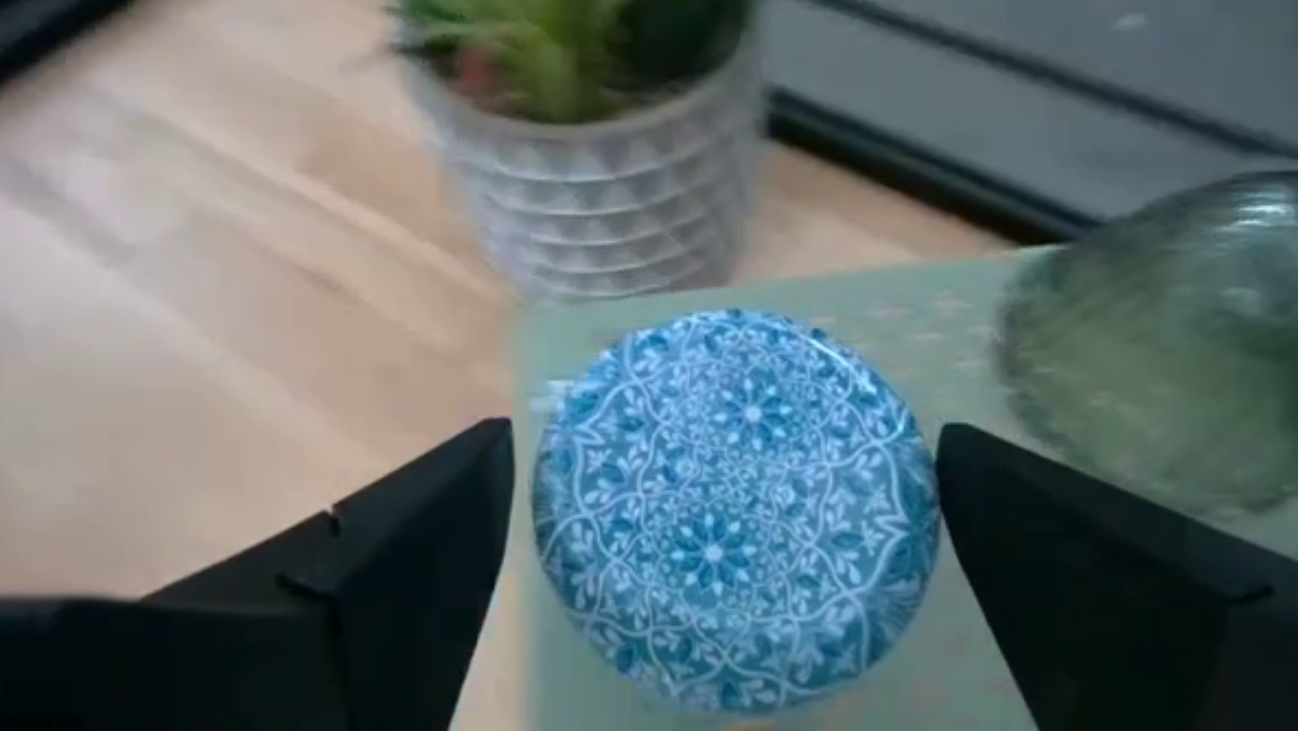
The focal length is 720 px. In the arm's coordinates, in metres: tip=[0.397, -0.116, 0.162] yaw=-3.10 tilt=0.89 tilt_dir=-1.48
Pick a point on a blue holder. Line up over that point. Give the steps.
Blue holder: pixel (734, 500)
Where the gripper would land: (736, 457)
Offset right in the picture ~ -0.001 m
Offset up in the picture ~ -0.011 m
Picture right, in the arm's axes = (cos(yaw), sin(yaw)) = (cos(-3.10), sin(-3.10)) = (-0.999, -0.042)
Picture up, in the arm's axes = (-sin(yaw), cos(yaw)) = (0.042, -0.999)
Move = offset right * picture right + offset up * picture up = -0.001 * (-0.999, -0.042) + (-0.011) * (0.042, -0.999) = (0.001, 0.011) m
Goal = tip + move = (0.397, -0.116) + (0.001, 0.011) = (0.398, -0.105) m
Length of the move = sqrt(0.001**2 + 0.011**2) = 0.011 m
Lined up to begin with (within 0.02 m)? 0.011 < 0.02, so yes
